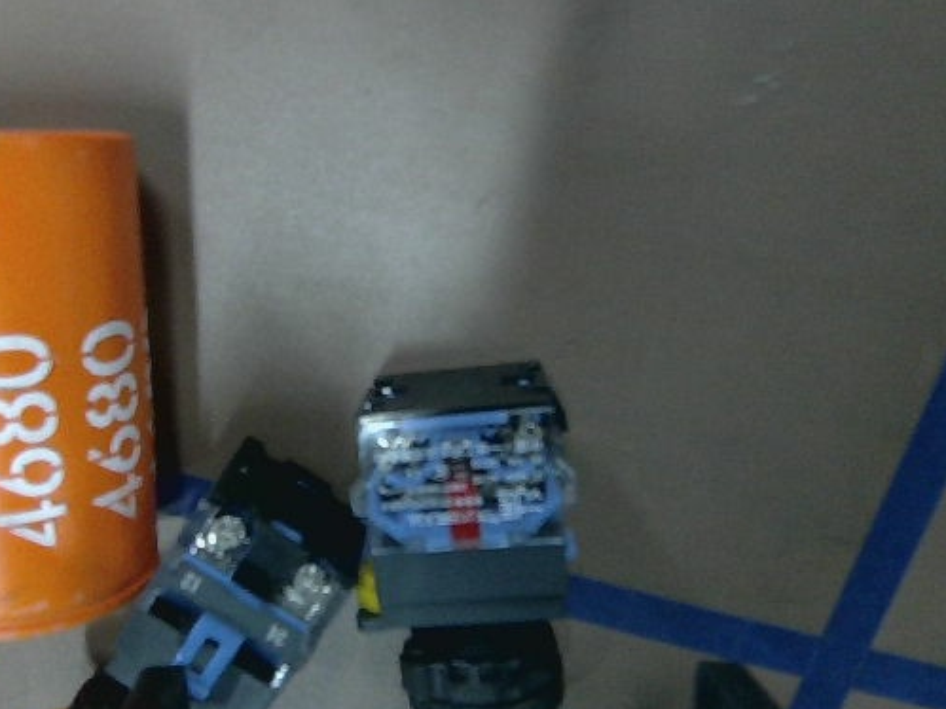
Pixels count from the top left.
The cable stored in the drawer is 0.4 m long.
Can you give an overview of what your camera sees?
Two dark electrical-looking components with metal and blue parts sit on a grayish-brown surface, near a printed cylinder that is partly cut off. Strips of tape cross the surface, and most of the upper area is empty.
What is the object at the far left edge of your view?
An orange cylinder with white numbers
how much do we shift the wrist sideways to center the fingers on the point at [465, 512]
right 0.2 centimeters
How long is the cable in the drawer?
The cable in the drawer is 0.4 m long.
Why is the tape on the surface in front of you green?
The tape on the surface isn't green; it's blue.
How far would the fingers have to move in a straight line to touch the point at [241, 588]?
4.3 centimeters
